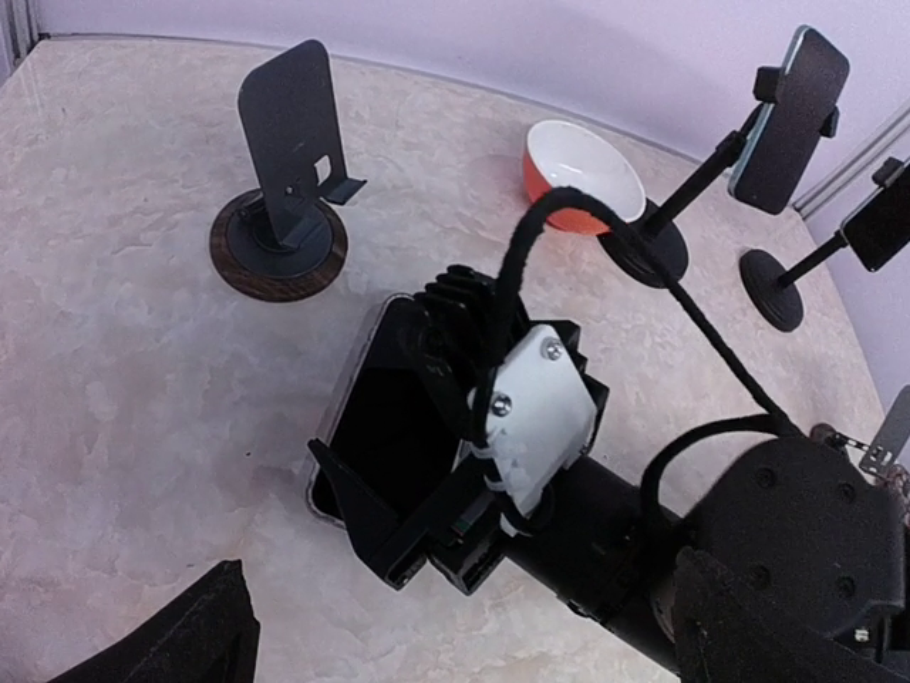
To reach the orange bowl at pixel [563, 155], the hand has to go right.
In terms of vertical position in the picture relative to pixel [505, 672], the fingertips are further up.
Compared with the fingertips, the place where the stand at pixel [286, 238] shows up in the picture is higher.
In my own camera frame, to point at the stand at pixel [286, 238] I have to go up.
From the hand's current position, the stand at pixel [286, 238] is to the left.
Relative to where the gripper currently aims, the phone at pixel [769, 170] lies 231 millimeters right and 66 millimeters up.
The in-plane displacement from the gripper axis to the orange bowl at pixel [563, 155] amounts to 98 millimeters right and 50 millimeters up.
